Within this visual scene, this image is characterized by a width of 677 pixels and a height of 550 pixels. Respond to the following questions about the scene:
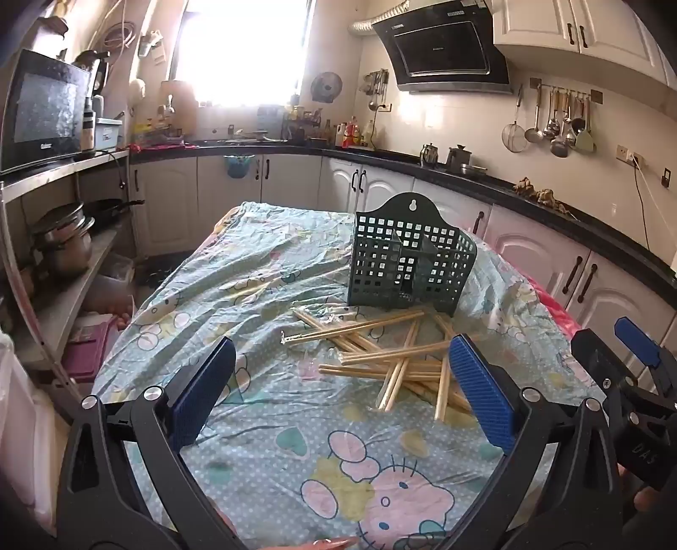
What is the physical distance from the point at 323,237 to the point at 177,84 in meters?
1.859

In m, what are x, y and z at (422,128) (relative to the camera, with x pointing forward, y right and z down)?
(1.570, 0.594, -0.986)

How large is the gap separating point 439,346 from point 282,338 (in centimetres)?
18.6

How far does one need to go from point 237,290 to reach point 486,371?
36.3 cm

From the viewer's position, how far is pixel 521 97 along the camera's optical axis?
2.993 feet

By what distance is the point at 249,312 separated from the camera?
1.075 ft

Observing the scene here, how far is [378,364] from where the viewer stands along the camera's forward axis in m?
0.264

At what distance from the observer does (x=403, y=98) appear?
1644mm

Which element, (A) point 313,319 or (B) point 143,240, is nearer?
(A) point 313,319

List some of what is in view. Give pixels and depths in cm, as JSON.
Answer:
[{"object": "dark green perforated utensil holder", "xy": [409, 258], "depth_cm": 34.8}, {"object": "cartoon-print tablecloth", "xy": [263, 270], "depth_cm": 43.5}]

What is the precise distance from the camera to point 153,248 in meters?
1.325

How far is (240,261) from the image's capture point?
43.4 centimetres

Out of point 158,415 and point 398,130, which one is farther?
point 398,130

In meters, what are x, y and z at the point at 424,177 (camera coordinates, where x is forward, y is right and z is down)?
(1.003, 0.362, -0.385)

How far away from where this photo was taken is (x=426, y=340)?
32.2 centimetres

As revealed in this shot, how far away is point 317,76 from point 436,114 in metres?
1.116

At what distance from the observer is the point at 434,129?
148.6 centimetres

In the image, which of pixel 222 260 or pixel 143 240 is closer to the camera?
pixel 222 260
